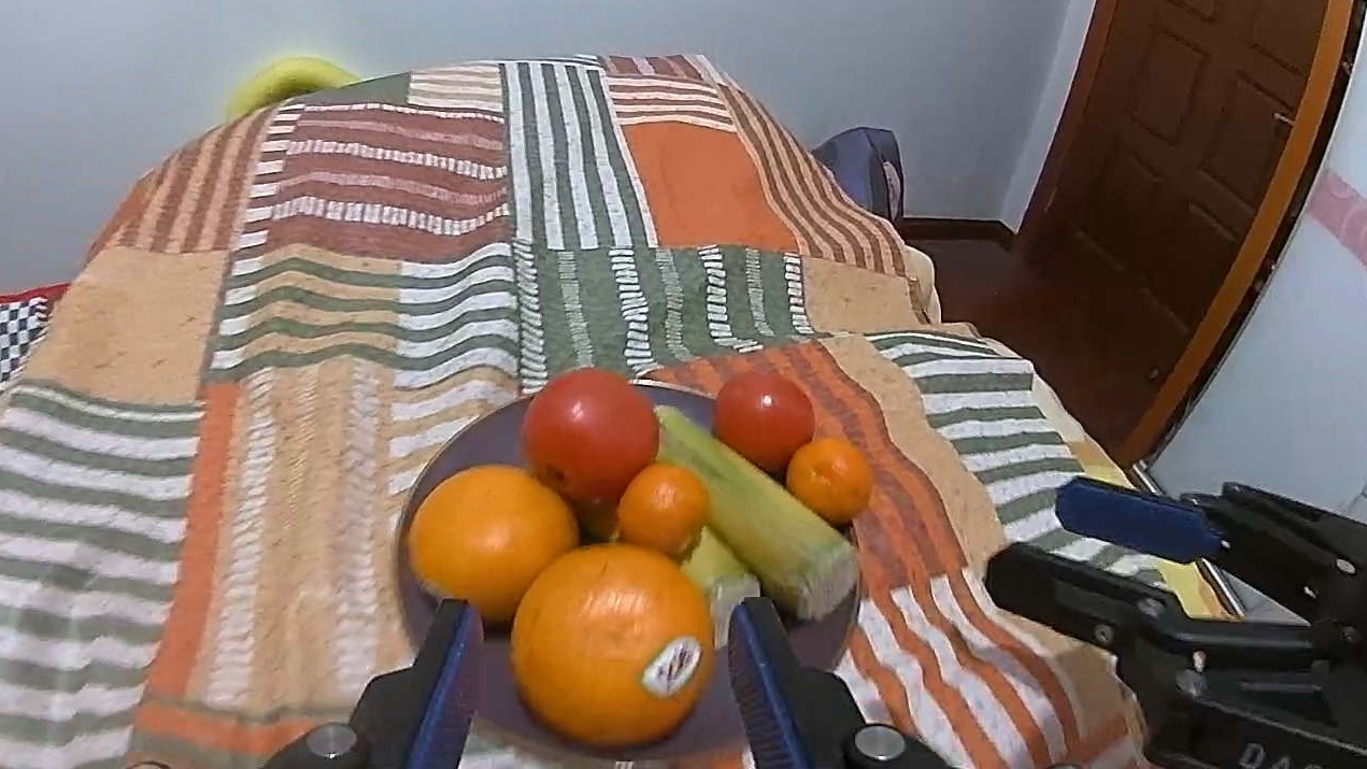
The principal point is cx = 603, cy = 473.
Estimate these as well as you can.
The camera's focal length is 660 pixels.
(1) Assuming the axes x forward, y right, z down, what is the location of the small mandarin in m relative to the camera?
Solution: (0.224, 0.018, 0.020)
